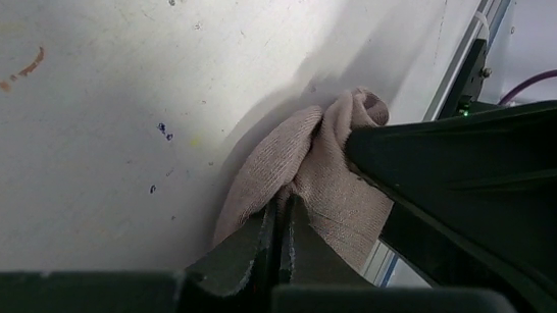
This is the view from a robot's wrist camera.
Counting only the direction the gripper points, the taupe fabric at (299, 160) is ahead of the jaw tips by 0.9 centimeters.
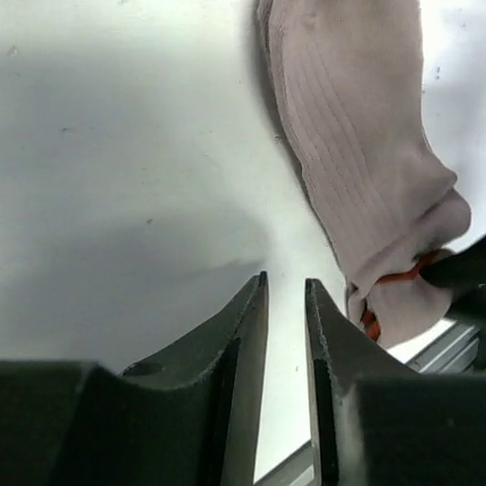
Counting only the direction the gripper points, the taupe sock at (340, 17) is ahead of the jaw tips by 8.2 centimeters.
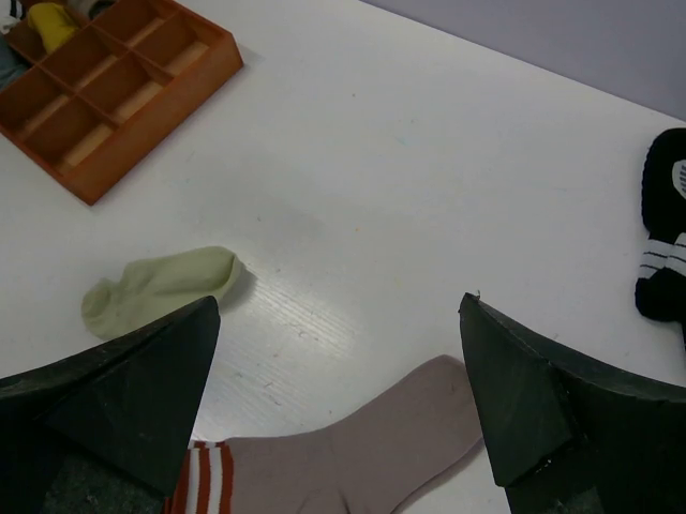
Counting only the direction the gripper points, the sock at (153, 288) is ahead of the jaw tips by 15.9 centimeters.
